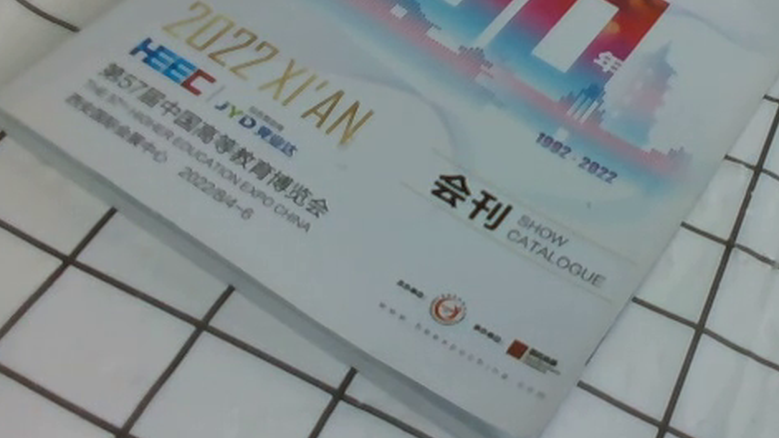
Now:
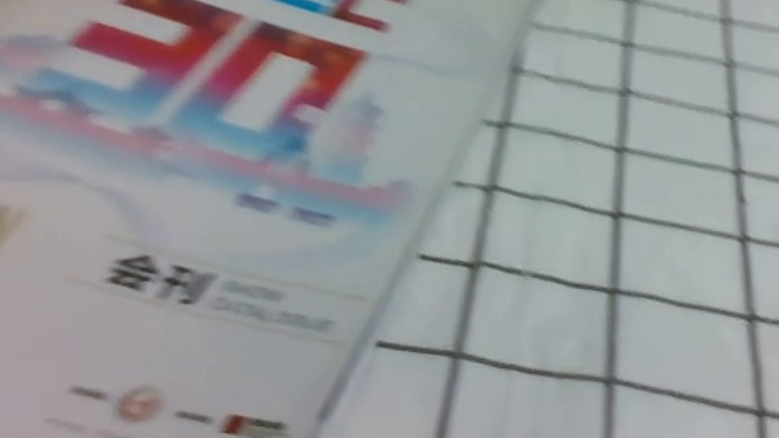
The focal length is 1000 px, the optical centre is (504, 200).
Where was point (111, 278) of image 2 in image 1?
[434, 191]
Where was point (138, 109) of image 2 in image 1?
[465, 29]
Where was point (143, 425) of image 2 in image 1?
[449, 329]
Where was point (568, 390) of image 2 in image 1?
out of view
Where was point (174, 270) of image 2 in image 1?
[482, 195]
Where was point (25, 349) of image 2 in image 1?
[361, 243]
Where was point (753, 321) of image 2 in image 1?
out of view
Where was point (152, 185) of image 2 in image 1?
[470, 110]
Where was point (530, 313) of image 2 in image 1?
[772, 303]
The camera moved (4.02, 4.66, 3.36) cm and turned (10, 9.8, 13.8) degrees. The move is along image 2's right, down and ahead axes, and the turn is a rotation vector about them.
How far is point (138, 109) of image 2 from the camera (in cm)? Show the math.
In image 1: (465, 29)
Lens distortion: small
With the camera's turn undone = (465, 29) rotated by (-10, -9.8, -13.8) degrees = (274, 237)
Parallax in x = 274 - 138 = 136 px
Pixels from centre = 274 - 504 = -230 px
Depth = (focal length * move right - pixels from centre * move ahead) / parallax = (1000 * 4.02 - (-230) * 3.36) / 136 = (4020 - (-772.8)) / 136 = 4792.8 / 136 = 35.2 cm
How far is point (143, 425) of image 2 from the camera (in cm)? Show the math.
In image 1: (449, 329)
Lens distortion: small
With the camera's turn undone = (449, 329) rotated by (-10, -9.8, -13.8) degrees = (326, 548)
Parallax in x = 326 - 143 = 183 px
Pixels from centre = 326 - 504 = -178 px
Depth = (focal length * move right - pixels from centre * move ahead) / parallax = (1000 * 4.02 - (-178) * 3.36) / 183 = (4020 - (-598.08)) / 183 = 4618.08 / 183 = 25.2 cm
